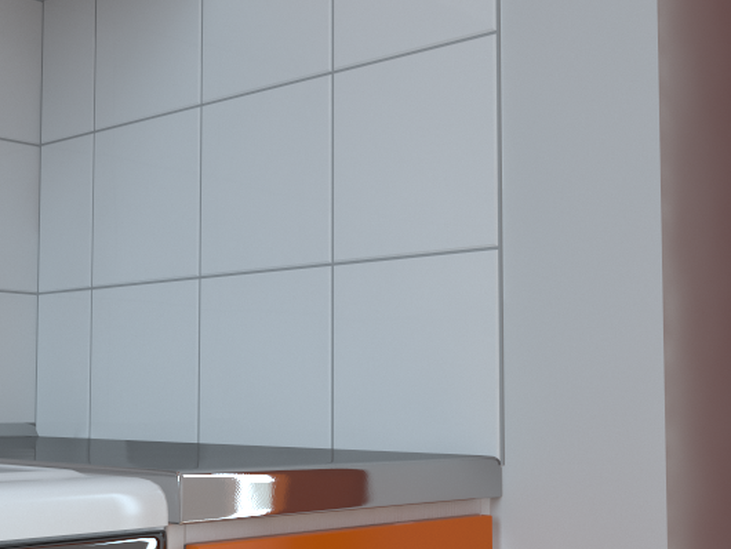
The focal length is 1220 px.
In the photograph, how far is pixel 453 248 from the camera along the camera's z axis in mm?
1088

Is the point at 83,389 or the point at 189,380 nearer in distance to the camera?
the point at 189,380

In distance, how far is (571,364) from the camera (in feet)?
3.31

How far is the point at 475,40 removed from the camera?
42.9 inches

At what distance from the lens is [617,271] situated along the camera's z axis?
0.99m

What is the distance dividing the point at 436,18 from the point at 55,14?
592 mm

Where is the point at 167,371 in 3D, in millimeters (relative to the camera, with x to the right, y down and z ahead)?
(-215, 106, 1313)

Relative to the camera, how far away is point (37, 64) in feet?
4.95

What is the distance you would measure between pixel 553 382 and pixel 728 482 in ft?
0.54

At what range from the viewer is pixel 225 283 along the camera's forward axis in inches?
49.8

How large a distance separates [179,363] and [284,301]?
17cm

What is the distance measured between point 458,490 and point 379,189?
301 millimetres

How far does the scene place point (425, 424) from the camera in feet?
3.58

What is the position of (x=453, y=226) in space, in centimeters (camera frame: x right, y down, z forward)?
(8, -4, 109)

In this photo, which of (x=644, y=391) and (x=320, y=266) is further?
(x=320, y=266)

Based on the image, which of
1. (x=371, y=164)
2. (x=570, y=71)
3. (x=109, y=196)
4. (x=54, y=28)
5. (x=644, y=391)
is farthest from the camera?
(x=54, y=28)

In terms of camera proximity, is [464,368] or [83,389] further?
[83,389]

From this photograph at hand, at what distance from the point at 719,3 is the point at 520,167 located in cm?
22

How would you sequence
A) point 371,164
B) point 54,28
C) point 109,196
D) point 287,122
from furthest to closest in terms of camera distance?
point 54,28 > point 109,196 > point 287,122 > point 371,164

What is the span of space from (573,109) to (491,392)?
9.6 inches

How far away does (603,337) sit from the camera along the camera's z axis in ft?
3.26

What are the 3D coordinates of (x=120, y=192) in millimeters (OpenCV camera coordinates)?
(-281, -95, 1389)

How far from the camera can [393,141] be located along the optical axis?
1.14 metres
